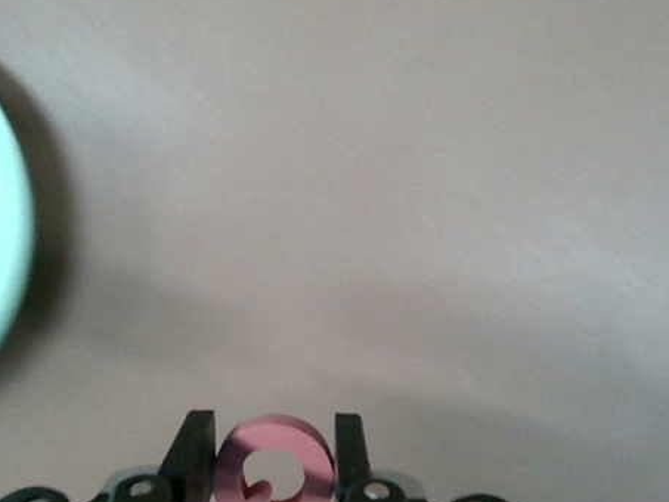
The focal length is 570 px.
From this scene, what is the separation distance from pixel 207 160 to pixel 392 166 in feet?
0.285

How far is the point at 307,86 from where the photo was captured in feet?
0.873

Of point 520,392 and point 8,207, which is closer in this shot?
point 8,207

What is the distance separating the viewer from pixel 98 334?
272 millimetres

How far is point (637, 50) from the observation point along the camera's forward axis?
0.879 ft

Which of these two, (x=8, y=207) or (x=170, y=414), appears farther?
(x=170, y=414)

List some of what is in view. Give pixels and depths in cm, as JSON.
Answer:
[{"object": "pink-red round letter", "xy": [312, 493], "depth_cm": 15.1}]

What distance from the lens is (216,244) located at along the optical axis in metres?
0.270

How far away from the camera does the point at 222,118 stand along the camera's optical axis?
0.874 feet

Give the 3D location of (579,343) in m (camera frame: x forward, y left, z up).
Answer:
(0.276, -0.116, -0.044)

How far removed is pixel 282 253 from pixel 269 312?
0.029m

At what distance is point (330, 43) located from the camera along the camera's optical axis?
0.870ft

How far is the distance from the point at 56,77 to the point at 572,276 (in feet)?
0.857

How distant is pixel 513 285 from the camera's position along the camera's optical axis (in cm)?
27.4

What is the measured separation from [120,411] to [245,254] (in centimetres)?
9.9

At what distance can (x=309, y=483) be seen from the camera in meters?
0.151

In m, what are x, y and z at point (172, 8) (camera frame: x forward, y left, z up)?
(0.263, 0.076, 0.114)
